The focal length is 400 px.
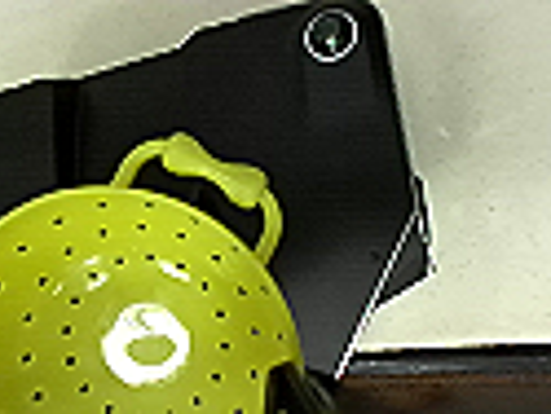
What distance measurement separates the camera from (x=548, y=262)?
2.141ft

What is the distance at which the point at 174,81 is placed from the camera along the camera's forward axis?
51.1cm

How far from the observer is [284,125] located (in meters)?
0.427

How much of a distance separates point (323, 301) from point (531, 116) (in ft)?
1.613

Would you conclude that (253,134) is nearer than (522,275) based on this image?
Yes

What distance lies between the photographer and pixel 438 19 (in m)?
0.674

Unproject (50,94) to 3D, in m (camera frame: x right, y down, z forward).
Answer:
(-0.303, -0.152, 0.512)

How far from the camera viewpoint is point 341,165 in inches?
16.19

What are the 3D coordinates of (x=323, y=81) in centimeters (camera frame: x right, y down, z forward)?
(5.0, -13.2, 42.2)

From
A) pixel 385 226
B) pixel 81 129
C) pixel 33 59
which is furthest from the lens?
pixel 33 59

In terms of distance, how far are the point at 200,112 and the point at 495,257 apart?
1.705 ft

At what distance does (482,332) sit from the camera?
2.214 feet

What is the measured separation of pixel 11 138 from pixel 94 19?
0.416 meters

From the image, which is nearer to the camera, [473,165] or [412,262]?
[412,262]

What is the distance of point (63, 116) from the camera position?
0.522m

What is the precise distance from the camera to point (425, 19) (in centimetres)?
67.7

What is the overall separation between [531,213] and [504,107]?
0.560 feet
